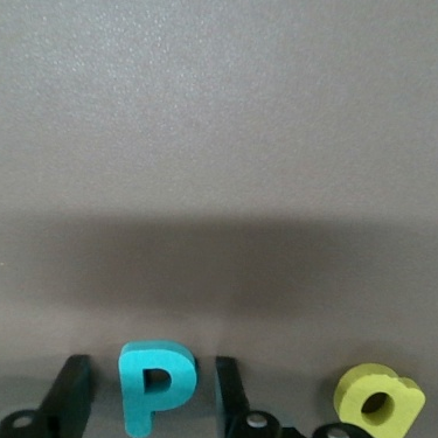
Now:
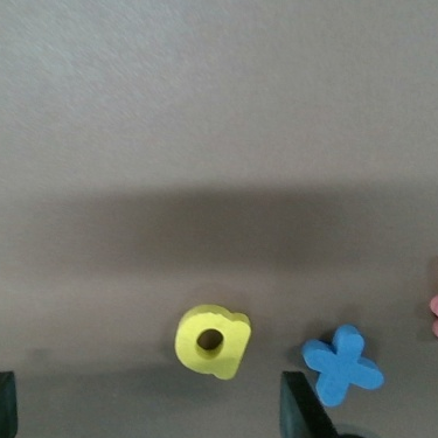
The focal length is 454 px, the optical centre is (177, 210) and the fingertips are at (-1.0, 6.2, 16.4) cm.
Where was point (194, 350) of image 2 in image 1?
[360, 413]
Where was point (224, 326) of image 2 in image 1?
[397, 392]
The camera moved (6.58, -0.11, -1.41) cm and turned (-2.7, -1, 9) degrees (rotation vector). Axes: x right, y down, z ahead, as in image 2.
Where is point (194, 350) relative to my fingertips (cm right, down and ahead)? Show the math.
In image 1: (360, 413)
Lens distortion: small
Without the rotation = (360, 413) rotated by (2.7, 1, -9) degrees = (393, 358)
Parallax in x = 393 − 194 = 199 px
Pixels from centre = 393 − 177 = 216 px
Depth = (focal length × move right − pixels from centre × move ahead) / parallax = (454 × 6.58 − 216 × (-1.41)) / 199 = (2987.32 − (-304.56)) / 199 = 3291.88 / 199 = 16.5 cm
Right of the camera = (x − centre x) × depth / focal length = (194 − 177) × 16.5 / 454 = 0.6 cm
Down from the camera = (y − centre y) × depth / focal length = (350 − 210) × 16.5 / 454 = 5.1 cm
From the fingertips = (right, down, depth) − fingertips = (0.6, 5.1, 16.5) − (-1.0, 6.2, 16.4) = (1.6, -1.1, 0.1) cm
Would closing now pinch that exact spot? maybe
